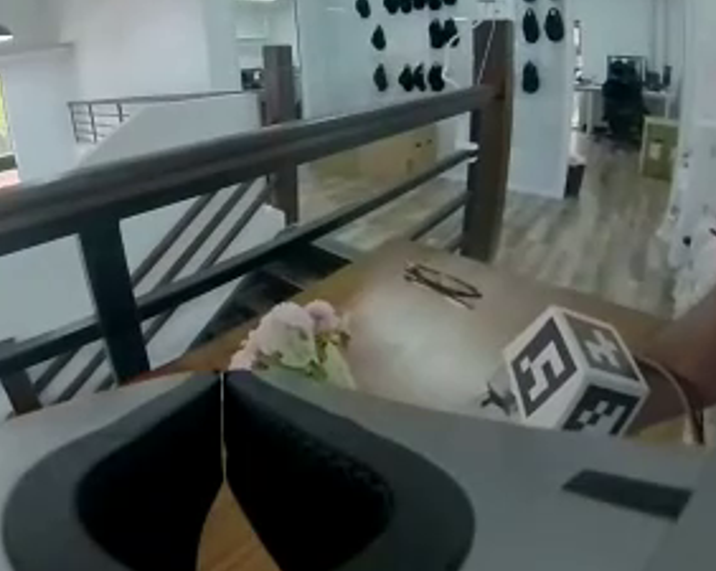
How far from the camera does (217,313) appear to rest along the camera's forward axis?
91.41 inches

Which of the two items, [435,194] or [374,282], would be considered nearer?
[374,282]

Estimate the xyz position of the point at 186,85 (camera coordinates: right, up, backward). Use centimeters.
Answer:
(-153.8, 188.5, -301.9)

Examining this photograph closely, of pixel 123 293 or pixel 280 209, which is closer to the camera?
pixel 123 293

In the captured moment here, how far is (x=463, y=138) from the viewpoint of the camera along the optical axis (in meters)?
3.73

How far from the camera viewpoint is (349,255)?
238.1cm

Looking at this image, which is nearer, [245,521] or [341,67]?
[245,521]

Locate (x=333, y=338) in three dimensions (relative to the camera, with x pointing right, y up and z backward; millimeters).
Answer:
(-34, -79, -592)

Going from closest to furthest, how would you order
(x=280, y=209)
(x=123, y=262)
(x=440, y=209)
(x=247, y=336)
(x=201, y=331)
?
1. (x=123, y=262)
2. (x=247, y=336)
3. (x=440, y=209)
4. (x=201, y=331)
5. (x=280, y=209)

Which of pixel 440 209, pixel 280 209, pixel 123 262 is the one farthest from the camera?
pixel 280 209

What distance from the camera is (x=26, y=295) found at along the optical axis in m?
1.50

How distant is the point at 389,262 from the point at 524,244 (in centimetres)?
208.5

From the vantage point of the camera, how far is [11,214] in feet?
1.04

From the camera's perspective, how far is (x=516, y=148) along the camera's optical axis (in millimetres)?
3404

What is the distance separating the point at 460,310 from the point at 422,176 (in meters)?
0.58

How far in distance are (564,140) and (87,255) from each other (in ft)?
11.84

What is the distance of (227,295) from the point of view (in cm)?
240.0

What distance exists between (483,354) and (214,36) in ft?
11.06

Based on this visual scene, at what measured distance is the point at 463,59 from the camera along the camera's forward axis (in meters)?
3.26

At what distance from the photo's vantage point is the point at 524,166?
11.273 feet

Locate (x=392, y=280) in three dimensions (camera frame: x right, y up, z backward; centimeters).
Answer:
(6.5, 0.9, -76.8)

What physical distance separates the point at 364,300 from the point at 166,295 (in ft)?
1.12

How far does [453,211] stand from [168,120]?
1563 mm
